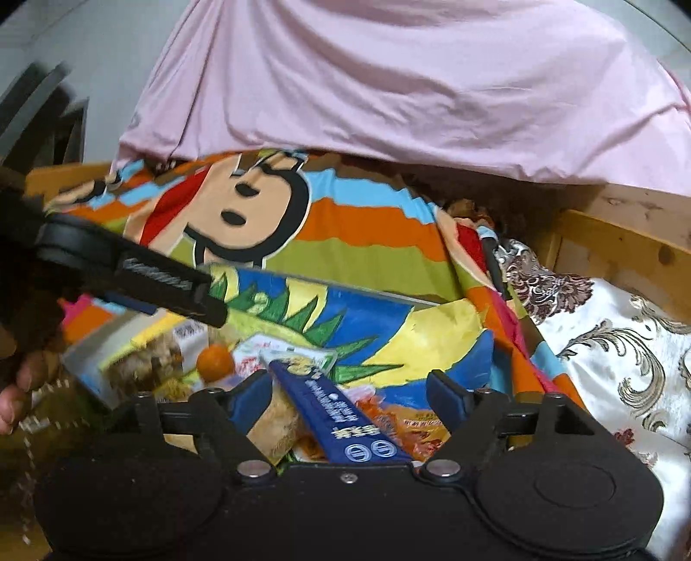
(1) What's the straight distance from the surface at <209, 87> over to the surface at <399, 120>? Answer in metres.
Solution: 0.577 m or so.
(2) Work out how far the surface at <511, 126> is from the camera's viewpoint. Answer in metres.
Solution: Approximately 0.459 m.
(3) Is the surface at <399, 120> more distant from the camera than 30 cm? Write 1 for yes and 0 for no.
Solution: 1
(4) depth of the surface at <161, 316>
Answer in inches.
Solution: 12.9 in, roughly.
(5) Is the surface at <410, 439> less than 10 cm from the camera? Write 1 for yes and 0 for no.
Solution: 0
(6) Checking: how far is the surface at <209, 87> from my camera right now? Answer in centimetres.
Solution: 70.6 cm from the camera.
